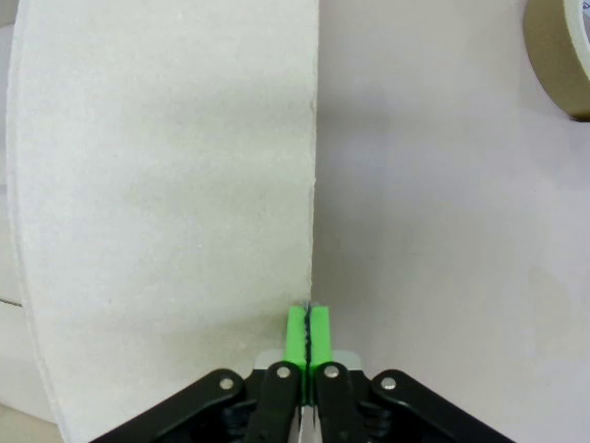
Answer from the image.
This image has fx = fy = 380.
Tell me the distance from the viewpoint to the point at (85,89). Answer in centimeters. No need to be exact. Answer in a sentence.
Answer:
The point at (85,89) is at a depth of 11 centimeters.
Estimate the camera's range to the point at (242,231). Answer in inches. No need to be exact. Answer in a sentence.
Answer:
The point at (242,231) appears at a camera distance of 5 inches.
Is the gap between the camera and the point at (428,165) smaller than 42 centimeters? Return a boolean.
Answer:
true
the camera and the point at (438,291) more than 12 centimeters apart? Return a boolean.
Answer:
true
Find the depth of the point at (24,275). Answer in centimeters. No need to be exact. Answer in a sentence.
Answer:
The distance between the lens and the point at (24,275) is 12 centimeters.
